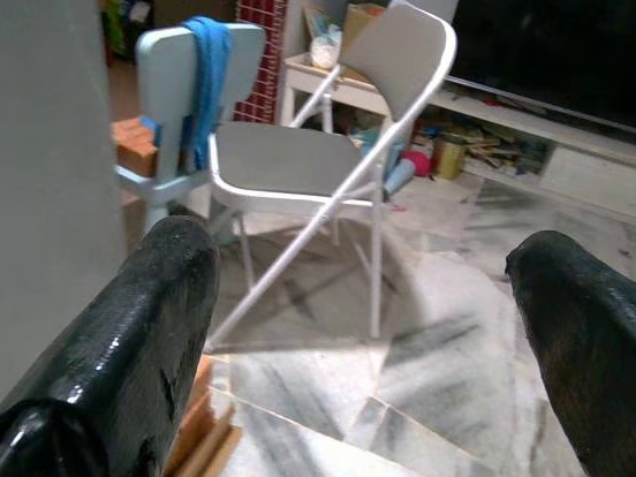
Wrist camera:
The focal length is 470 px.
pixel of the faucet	can't see any faucet
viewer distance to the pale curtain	no pale curtain in view
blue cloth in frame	yep
